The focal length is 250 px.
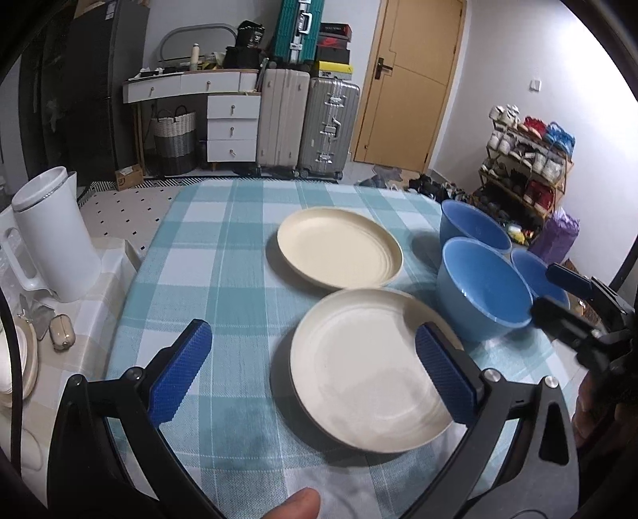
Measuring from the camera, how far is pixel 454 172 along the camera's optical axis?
2495mm

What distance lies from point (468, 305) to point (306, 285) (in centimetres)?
24.4

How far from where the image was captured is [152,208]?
4.648 ft

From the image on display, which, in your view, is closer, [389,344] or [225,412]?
[225,412]

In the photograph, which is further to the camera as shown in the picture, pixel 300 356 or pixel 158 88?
pixel 158 88

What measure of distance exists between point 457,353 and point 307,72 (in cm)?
200.9

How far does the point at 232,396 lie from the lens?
8.83 inches

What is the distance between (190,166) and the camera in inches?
72.98

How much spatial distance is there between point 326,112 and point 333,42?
2.137 ft

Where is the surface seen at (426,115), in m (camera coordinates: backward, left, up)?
(-2.377, -1.380, 1.604)

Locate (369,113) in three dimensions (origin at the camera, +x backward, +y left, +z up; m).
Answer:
(-2.312, -0.634, 1.486)

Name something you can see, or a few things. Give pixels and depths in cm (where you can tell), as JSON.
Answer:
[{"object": "table", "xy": [207, 255], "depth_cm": 39.5}, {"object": "white electric kettle", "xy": [55, 235]}]

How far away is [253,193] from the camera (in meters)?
0.589

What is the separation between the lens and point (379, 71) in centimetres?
197.9

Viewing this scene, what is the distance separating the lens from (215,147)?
1.761 metres

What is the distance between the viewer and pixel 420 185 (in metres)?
2.176

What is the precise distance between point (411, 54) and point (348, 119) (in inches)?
51.52

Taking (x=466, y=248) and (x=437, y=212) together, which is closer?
(x=466, y=248)
